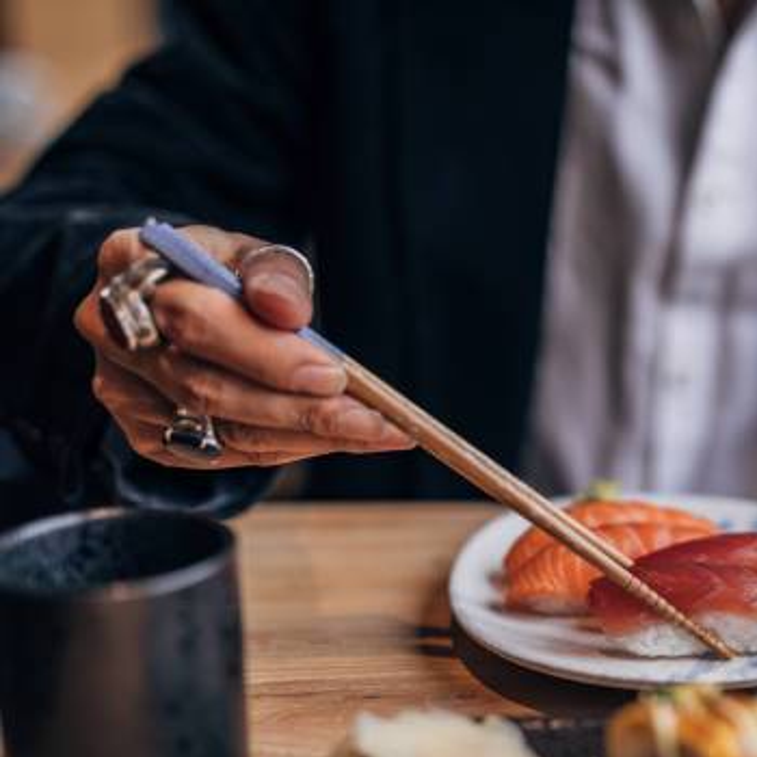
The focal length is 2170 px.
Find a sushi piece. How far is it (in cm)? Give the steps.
Position in the image: (606, 520)
Endpoints: (511, 546), (712, 522)
Size in pixels = √((712 − 511)² + (546 − 522)²) = 202 px
Real size ≈ 7.0 cm
Distance from the camera = focal length × real size / size in pixels = 2170 × 7.0 / 202 = 75.2 cm
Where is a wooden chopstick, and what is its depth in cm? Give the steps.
Position in the image: (437, 440)
Endpoints: (143, 223), (732, 656)
Size in pixels = √((732 − 143)² + (656 − 223)²) = 731 px
Real size ≈ 21.5 cm
Distance from the camera = focal length × real size / size in pixels = 2170 × 21.5 / 731 = 63.8 cm
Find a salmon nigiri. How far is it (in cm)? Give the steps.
Position in the image: (576, 574)
Endpoints: (507, 600), (714, 528)
Size in pixels = √((714 − 507)² + (600 − 528)²) = 219 px
Real size ≈ 7.1 cm
Distance from the camera = focal length × real size / size in pixels = 2170 × 7.1 / 219 = 70.4 cm
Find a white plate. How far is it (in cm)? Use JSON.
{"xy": [580, 639], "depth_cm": 68.6}
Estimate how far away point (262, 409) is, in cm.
64.8
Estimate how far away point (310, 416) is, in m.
0.642
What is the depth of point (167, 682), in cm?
57.3
